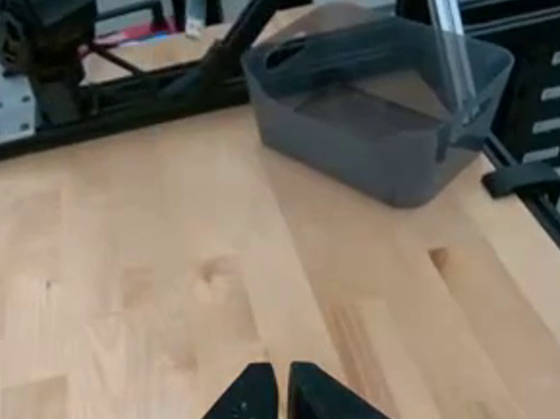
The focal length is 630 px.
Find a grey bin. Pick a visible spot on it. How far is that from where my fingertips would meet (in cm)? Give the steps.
Where the fingertips would meet: pixel (279, 402), depth ≈ 11.0 cm
Grey bin: pixel (360, 114), depth ≈ 59.5 cm
Forward = object depth - fingertip depth = 59.5 - 11.0 = 48.5 cm
Right of the fingertips ≈ 12.2 cm
Down from the fingertips ≈ -18.8 cm
Total distance = √(forward² + right² + down²) = √(48.5² + 12.2² + (-18.8)²) = 53.4 cm
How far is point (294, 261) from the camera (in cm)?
48.7
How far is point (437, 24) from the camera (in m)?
0.56
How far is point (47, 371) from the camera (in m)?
0.45
